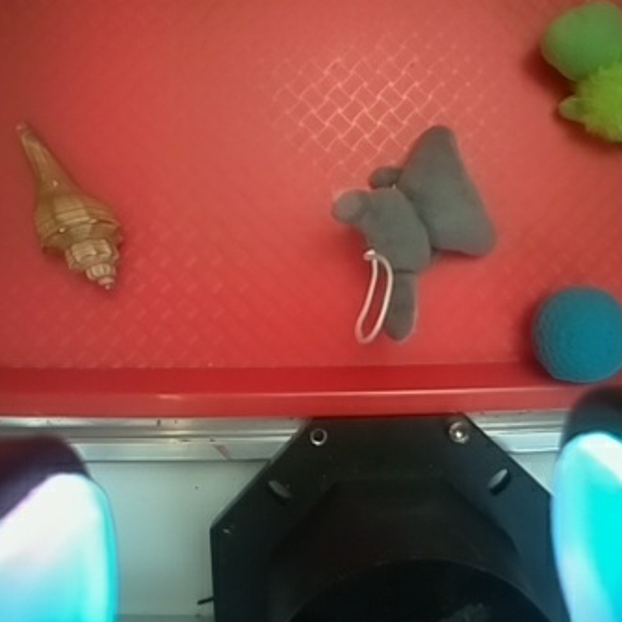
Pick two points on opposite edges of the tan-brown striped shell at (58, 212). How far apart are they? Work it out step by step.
Real size ≈ 2.4 cm
Opposite edges: (38, 233), (81, 190)
Size in the image = √((81 - 38)² + (233 - 190)²) = 61 px
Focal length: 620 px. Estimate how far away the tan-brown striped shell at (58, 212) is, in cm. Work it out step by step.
Distance from the camera = focal length × real size / size in the image = 620 × 2.4 / 61 = 24.4 cm
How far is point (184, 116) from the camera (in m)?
0.27
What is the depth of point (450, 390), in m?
0.26
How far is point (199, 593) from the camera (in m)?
0.27
